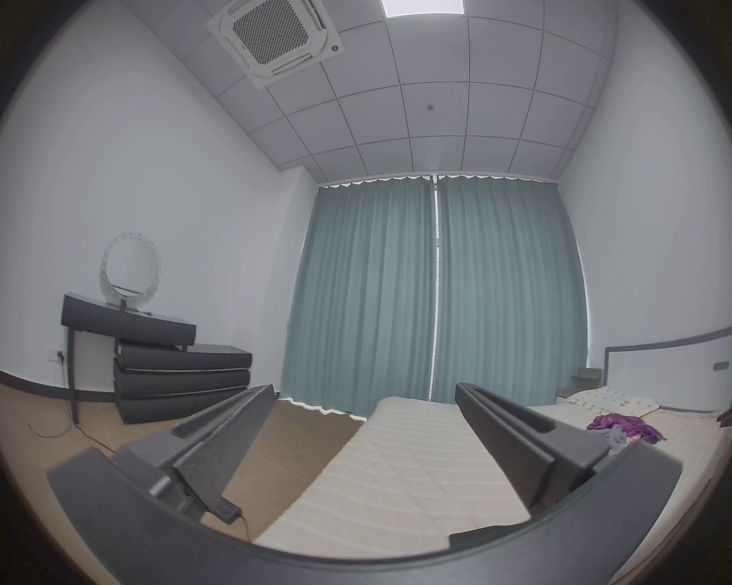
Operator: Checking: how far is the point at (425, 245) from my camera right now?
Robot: 2016 millimetres
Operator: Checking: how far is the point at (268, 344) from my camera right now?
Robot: 2000 millimetres
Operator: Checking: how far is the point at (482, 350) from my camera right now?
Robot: 1629 millimetres
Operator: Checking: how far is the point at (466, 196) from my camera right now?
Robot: 2020 millimetres
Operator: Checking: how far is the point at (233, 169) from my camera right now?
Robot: 1700 millimetres
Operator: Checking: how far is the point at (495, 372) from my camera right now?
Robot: 1547 millimetres
